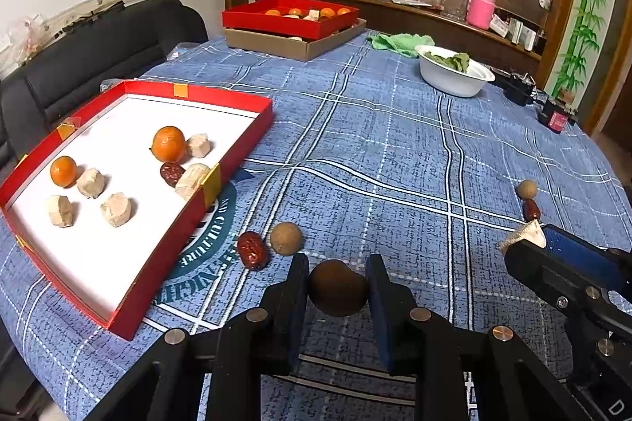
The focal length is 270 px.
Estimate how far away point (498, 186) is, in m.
0.26
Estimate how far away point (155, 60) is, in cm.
93.9
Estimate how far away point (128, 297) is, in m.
0.12
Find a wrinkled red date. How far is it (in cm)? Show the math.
Position in the image: (252, 247)
Edge pixels: (246, 231), (260, 270)
Size in the image = sqrt((260 - 246)**2 + (270 - 231)**2) = 41 px
Actual size ~ 2.7 cm
Depth = focal length * actual size / size in the image = 270 * 2.7 / 41 = 17.8 cm
